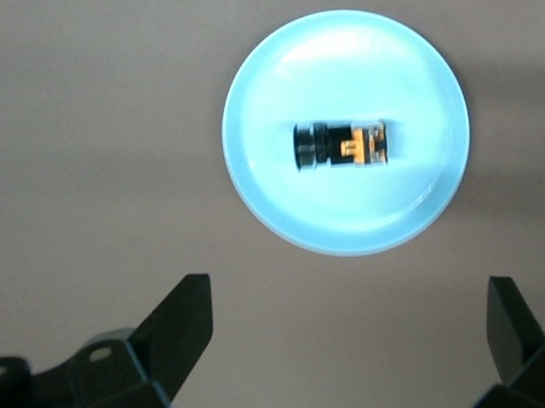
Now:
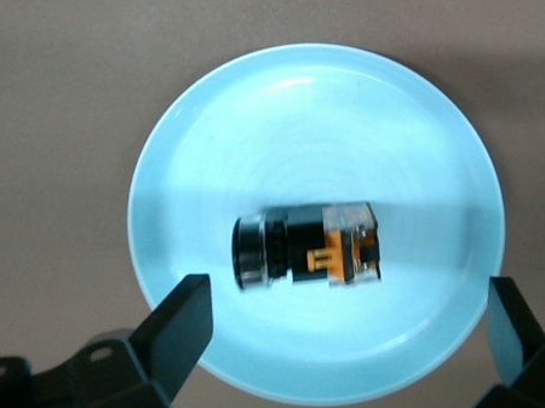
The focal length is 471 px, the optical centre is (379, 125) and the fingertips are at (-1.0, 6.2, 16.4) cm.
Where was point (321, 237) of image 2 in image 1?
[350, 133]
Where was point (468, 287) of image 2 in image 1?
[444, 178]
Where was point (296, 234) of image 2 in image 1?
[333, 133]
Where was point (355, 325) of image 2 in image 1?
[371, 199]
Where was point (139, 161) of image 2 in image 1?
[231, 88]
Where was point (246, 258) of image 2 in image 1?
[302, 149]
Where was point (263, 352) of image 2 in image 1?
[311, 218]
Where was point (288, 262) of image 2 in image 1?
[329, 150]
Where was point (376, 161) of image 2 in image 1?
[388, 92]
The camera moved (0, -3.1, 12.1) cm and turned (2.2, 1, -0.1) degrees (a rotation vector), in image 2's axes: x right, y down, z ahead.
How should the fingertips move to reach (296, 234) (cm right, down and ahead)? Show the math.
In image 1: (333, 133)
Lens distortion: small
Corrected for the turn = (333, 133) rotated by (-2.2, -1, 0.1) degrees = (325, 151)
Shift in y = 151 - 234 = -83 px
Pixels from centre = 151 - 125 = 26 px
Depth = (focal length × move down - pixels from centre × move ahead) / shift = (471 × (-3.1) - 26 × 12.1) / (-83) = (-1460.1 - 314.6) / (-83) = -1774.7 / (-83) = 21.4 cm
Right of the camera = (x - centre x) × depth / focal length = (296 - 379) × 21.4 / 471 = -3.8 cm
Down from the camera = (y - centre y) × depth / focal length = (234 - 125) × 21.4 / 471 = 5.0 cm
Offset = (right, down, depth) - fingertips = (-3.8, 5.0, 21.4) - (-1.0, 6.2, 16.4) = (-2.8, -1.2, 5.0) cm
Between the fingers? no
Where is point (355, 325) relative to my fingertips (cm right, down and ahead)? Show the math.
In image 1: (371, 199)
Lens distortion: small
Corrected for the turn = (371, 199) rotated by (-2.2, -1, 0.1) degrees = (363, 218)
Shift in y = 218 - 325 = -107 px
Pixels from centre = 218 - 125 = 93 px
Depth = (focal length × move down - pixels from centre × move ahead) / shift = (471 × (-3.1) - 93 × 12.1) / (-107) = (-1460.1 - 1125.3) / (-107) = -2585.4 / (-107) = 24.2 cm
Right of the camera = (x - centre x) × depth / focal length = (355 - 379) × 24.2 / 471 = -1.2 cm
Down from the camera = (y - centre y) × depth / focal length = (325 - 125) × 24.2 / 471 = 10.3 cm
Offset = (right, down, depth) - fingertips = (-1.2, 10.3, 24.2) - (-1.0, 6.2, 16.4) = (-0.2, 4.1, 7.8) cm
Between the fingers? no
